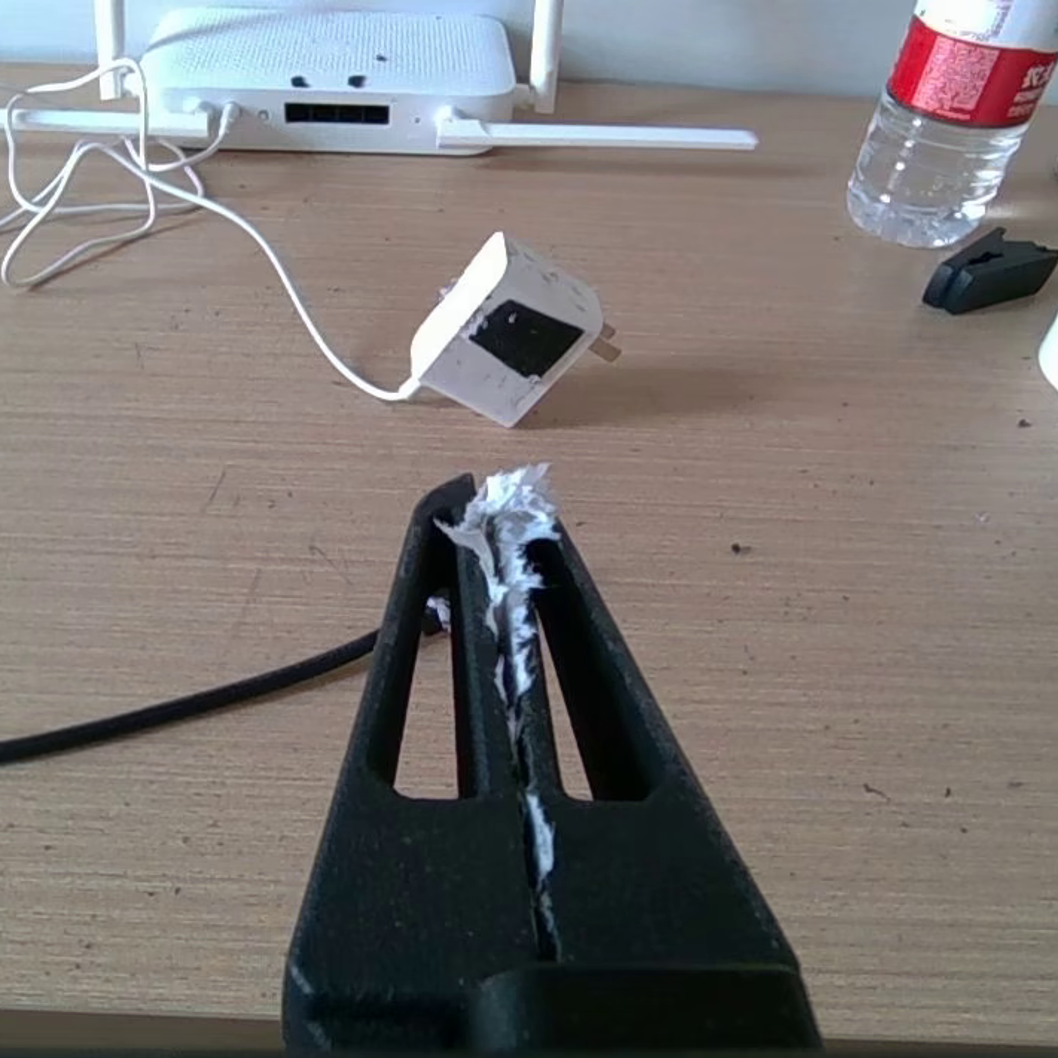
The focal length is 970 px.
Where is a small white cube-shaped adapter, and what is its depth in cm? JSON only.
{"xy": [512, 325], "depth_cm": 33.3}
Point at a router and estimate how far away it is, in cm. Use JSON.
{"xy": [334, 79], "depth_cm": 52.0}
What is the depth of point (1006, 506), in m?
0.354
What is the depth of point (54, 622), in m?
0.299
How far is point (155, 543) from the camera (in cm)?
32.4
